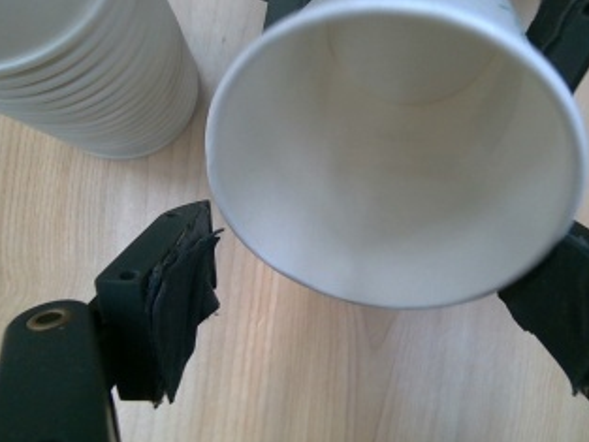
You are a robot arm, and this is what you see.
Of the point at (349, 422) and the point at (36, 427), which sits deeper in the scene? Looking at the point at (349, 422) and the point at (36, 427), the one further back is the point at (349, 422).
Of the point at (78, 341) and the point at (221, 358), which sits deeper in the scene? Looking at the point at (78, 341) and the point at (221, 358), the one further back is the point at (221, 358).
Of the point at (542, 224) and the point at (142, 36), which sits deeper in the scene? Looking at the point at (542, 224) and the point at (142, 36), the one further back is the point at (142, 36).
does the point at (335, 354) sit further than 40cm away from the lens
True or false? False
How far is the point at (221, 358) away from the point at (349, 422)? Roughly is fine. Straight-line distance, the point at (221, 358) to the point at (349, 422): 7cm.
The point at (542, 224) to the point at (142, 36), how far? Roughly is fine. From the point at (542, 224) to the point at (142, 36) it is 12cm.
